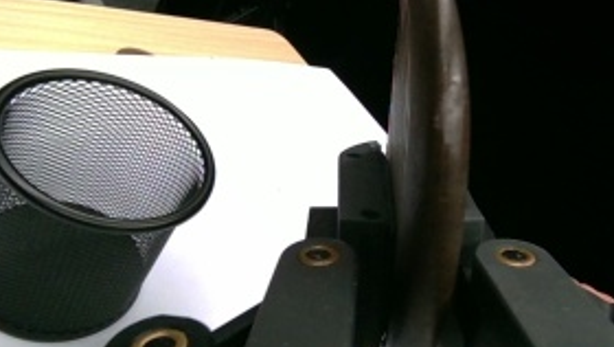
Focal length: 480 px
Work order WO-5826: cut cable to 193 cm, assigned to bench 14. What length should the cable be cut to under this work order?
The cable should be cut to 193 cm.

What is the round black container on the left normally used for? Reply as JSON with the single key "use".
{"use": "holding pens, pencils and other small desk items"}

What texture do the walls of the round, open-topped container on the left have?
Its walls are a fine, see-through mesh.

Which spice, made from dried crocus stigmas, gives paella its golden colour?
Saffron

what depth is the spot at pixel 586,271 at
It's roughly 102.4 cm from the lens.

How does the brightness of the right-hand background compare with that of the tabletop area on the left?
The right-hand background is almost completely black, while the tabletop area is brightly lit.

